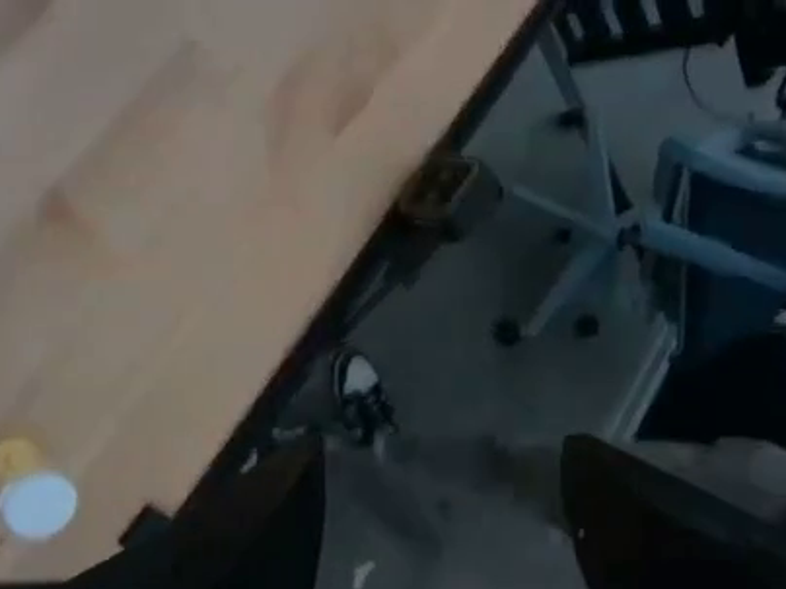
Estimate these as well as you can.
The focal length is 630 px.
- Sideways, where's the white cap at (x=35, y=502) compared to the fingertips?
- left: 0.15 m
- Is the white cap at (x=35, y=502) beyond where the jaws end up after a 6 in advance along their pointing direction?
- no
